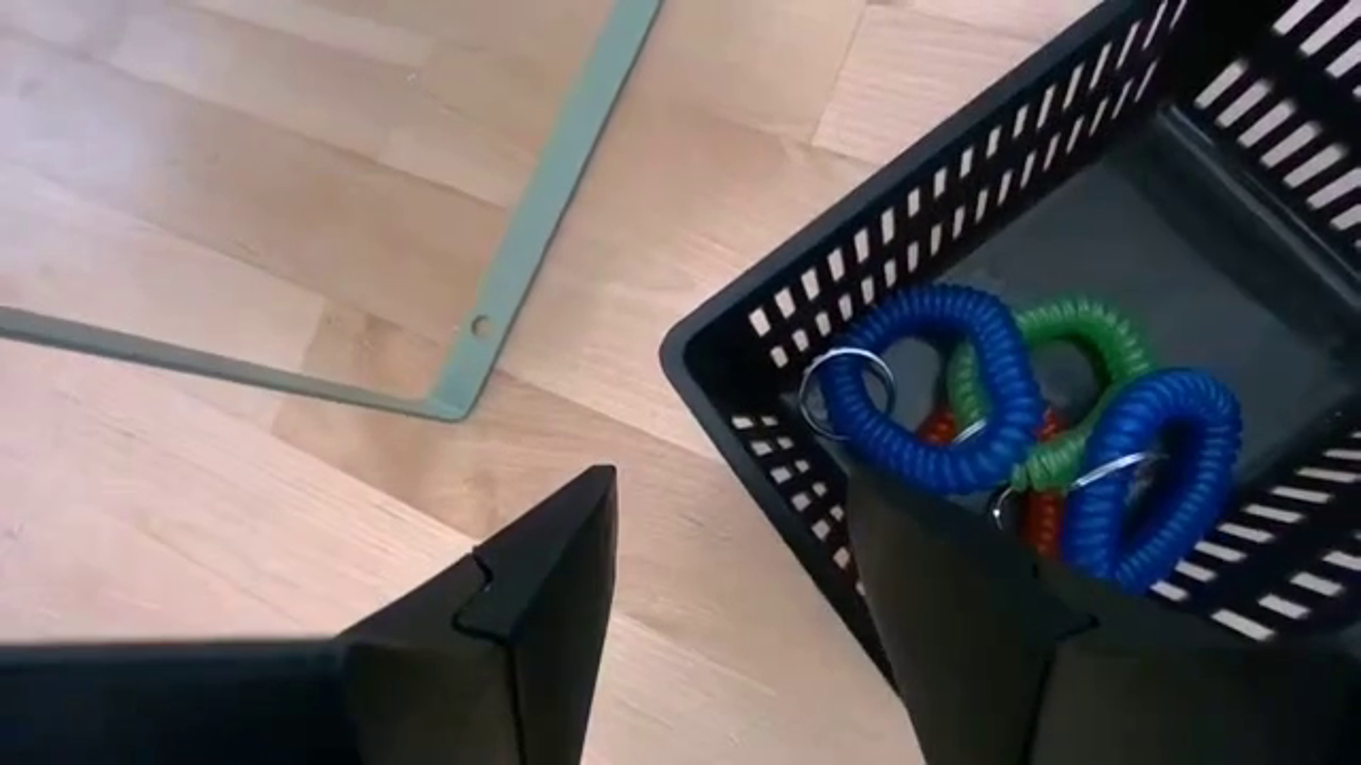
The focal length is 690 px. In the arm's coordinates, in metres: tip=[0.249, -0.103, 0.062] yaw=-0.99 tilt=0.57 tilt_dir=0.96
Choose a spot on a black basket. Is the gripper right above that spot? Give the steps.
Black basket: pixel (1140, 179)
Where the gripper would land: (763, 497)
Error right in the picture ≈ 0.092 m
Error up in the picture ≈ 0.081 m
Picture right, in the arm's axes = (cos(yaw), sin(yaw)) = (cos(-0.99), sin(-0.99)) = (0.549, -0.836)
Picture up, in the arm's axes = (-sin(yaw), cos(yaw)) = (0.836, 0.549)
Move = error right × picture right + error up × picture up = 0.092 × (0.549, -0.836) + 0.081 × (0.836, 0.549) = (0.118, -0.032) m
New position = tip + move = (0.249, -0.103) + (0.118, -0.032) = (0.367, -0.135) m
Length of the move = √(0.118² + (-0.032)²) = 0.122 m
Lined up (within 0.02 m)? 0.122 ≥ 0.02, so no
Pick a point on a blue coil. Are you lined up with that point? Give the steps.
Blue coil: pixel (947, 309)
Where the gripper would land: (763, 497)
Error right in the picture ≈ 0.040 m
Error up in the picture ≈ 0.044 m
Picture right, in the arm's axes = (cos(yaw), sin(yaw)) = (cos(-0.99), sin(-0.99)) = (0.549, -0.836)
Picture up, in the arm's axes = (-sin(yaw), cos(yaw)) = (0.836, 0.549)
Move = error right × picture right + error up × picture up = 0.040 × (0.549, -0.836) + 0.044 × (0.836, 0.549) = (0.059, -0.009) m
New position = tip + move = (0.249, -0.103) + (0.059, -0.009) = (0.308, -0.112) m
Length of the move = √(0.059² + (-0.009)²) = 0.060 m
Lined up (within 0.02 m)? 0.060 ≥ 0.02, so no
